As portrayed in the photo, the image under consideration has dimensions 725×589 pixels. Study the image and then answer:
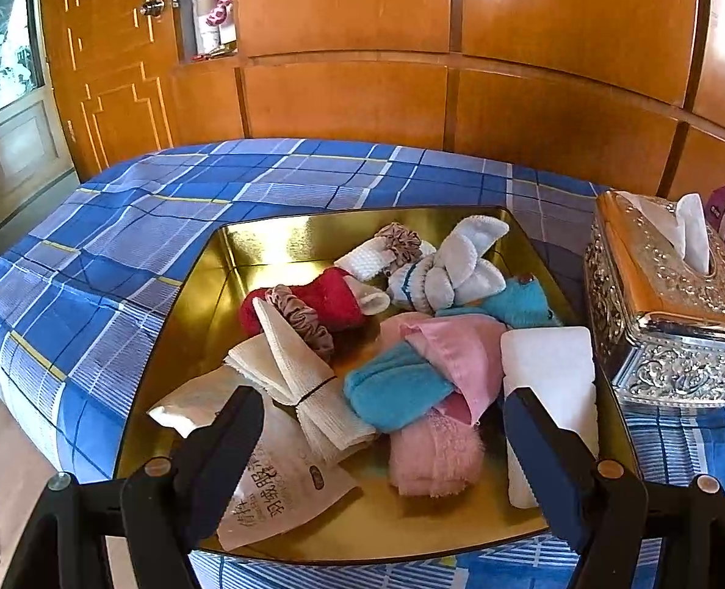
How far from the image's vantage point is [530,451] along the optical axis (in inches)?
3.36

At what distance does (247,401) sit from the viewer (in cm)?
10.0

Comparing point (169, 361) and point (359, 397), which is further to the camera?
point (169, 361)

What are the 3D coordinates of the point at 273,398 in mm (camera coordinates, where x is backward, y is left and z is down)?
(-204, 51, 59)

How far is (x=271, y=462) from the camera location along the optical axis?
178 millimetres

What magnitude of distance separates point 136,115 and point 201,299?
1.318m

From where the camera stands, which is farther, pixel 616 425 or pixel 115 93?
pixel 115 93

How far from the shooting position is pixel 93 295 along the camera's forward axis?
33.5cm

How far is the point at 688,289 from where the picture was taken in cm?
16.1

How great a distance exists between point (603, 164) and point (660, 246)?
38.1 centimetres

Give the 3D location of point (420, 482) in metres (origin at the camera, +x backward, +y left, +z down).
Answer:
(-0.172, -0.028, 0.096)

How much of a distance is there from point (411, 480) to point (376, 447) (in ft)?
0.152

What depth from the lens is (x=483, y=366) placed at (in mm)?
188

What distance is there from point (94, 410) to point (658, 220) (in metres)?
0.430

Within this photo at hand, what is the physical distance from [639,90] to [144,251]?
0.711m

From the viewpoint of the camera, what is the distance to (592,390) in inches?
6.83

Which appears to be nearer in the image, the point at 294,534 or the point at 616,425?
the point at 616,425

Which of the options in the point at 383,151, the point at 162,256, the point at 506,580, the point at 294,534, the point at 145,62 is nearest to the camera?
the point at 506,580

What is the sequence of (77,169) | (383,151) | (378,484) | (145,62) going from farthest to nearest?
(77,169)
(145,62)
(383,151)
(378,484)

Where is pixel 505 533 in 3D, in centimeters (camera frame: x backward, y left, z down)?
(-16.9, -7.9, 13.6)

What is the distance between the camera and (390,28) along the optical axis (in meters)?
0.458

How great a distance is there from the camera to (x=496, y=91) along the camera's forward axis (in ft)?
1.553

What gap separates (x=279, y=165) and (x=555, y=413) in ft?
1.661
